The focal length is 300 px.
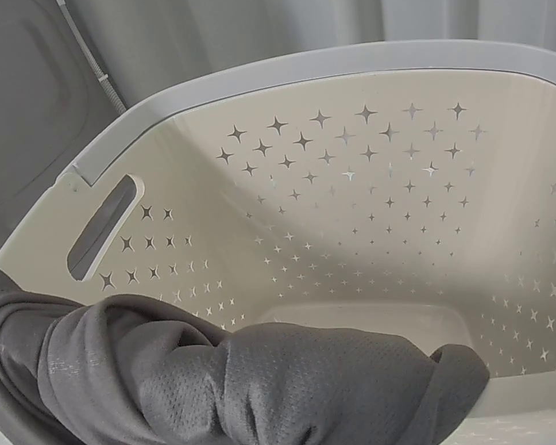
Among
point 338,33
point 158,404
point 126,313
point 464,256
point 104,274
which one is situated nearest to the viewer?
point 158,404

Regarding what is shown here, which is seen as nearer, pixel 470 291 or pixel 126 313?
pixel 126 313

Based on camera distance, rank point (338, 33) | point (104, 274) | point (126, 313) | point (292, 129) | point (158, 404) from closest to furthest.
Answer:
point (158, 404)
point (126, 313)
point (104, 274)
point (292, 129)
point (338, 33)

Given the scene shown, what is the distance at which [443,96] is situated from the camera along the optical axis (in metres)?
0.233

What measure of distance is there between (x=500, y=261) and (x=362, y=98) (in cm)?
23.0

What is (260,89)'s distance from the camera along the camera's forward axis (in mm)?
265

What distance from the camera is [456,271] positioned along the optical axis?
1.132 feet

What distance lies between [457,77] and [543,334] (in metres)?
0.232

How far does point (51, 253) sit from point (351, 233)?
302mm

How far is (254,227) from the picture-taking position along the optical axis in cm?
37.1

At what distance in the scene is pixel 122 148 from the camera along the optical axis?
0.246 m

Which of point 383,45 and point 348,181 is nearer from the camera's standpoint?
point 383,45

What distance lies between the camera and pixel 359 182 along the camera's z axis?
30.6 centimetres

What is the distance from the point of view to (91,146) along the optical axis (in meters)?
0.220

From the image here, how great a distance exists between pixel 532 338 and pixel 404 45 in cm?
28.2

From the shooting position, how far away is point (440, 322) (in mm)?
377

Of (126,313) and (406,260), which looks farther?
(406,260)

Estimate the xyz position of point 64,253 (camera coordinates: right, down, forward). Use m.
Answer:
(-0.148, 0.015, 0.179)

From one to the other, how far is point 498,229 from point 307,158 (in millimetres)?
214

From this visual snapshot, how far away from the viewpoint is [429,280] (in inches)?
14.72

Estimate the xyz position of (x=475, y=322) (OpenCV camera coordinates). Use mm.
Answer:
(268, 122, 341)

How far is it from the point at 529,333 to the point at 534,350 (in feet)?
0.063

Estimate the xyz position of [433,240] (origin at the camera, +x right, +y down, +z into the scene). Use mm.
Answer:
(184, 16, 330)
